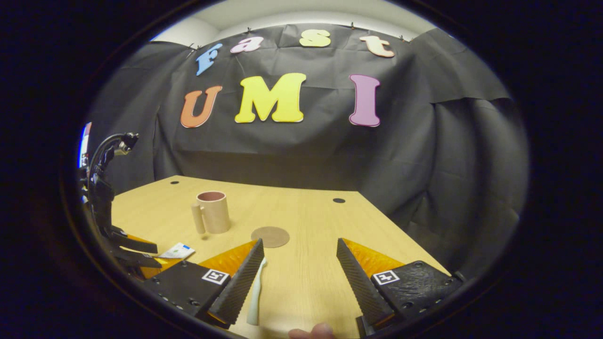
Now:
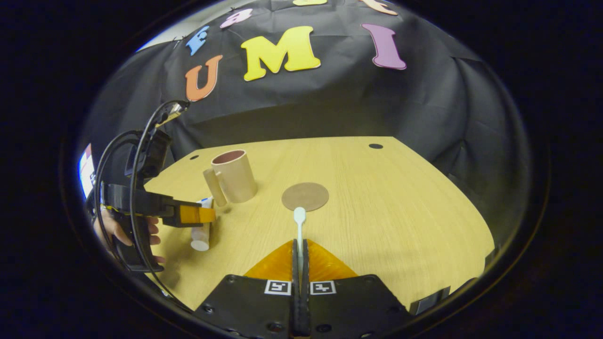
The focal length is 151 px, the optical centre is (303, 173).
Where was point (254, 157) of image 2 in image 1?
[231, 198]
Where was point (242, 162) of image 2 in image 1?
[222, 203]
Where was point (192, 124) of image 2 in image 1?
[178, 149]
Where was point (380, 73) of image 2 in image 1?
[355, 130]
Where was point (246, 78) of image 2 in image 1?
[236, 119]
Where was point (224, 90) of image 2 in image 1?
[215, 125]
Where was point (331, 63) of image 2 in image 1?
[312, 119]
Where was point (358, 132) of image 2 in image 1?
[326, 185]
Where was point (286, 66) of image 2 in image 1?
[273, 115]
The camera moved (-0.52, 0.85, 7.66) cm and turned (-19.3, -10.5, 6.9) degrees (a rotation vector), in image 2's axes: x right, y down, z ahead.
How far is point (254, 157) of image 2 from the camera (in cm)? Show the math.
Same point in image 1: (231, 198)
Lens distortion: too large to triangulate
Depth by eye ≈ 52.3 cm
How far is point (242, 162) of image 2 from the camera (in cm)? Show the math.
Same point in image 1: (222, 203)
Lens distortion: too large to triangulate
Depth by eye ≈ 26.7 cm
